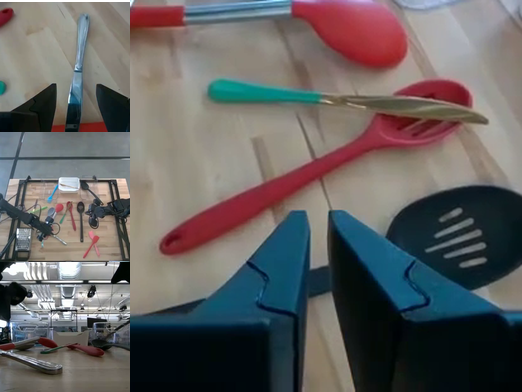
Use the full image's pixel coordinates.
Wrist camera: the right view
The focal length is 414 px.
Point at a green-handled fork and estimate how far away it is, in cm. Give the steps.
Location: (300, 96)
Edge pixels: (207, 89), (481, 114)
Span in the image = sqrt((481 - 207)^2 + (114 - 89)^2) = 275 px
Physical span ≈ 22.5 cm
Depth = focal length * physical span / span in the image = 414 * 22.5 / 275 = 33.9 cm
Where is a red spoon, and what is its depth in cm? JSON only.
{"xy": [357, 30], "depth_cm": 34.9}
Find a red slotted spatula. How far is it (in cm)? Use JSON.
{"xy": [300, 183], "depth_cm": 31.7}
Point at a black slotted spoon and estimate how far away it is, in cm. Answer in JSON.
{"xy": [464, 230], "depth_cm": 29.8}
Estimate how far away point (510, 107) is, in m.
0.35
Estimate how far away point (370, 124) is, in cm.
33.3
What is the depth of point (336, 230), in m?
0.10
